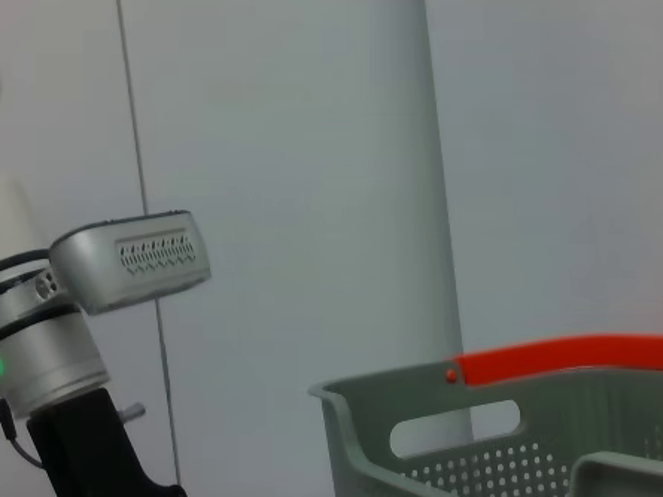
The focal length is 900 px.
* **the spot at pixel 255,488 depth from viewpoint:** 91.8 cm
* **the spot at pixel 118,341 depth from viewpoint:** 86.4 cm
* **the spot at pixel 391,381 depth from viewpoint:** 62.8 cm
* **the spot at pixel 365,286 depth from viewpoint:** 98.0 cm
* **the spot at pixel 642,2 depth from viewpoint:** 66.9 cm
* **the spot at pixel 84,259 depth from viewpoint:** 51.9 cm
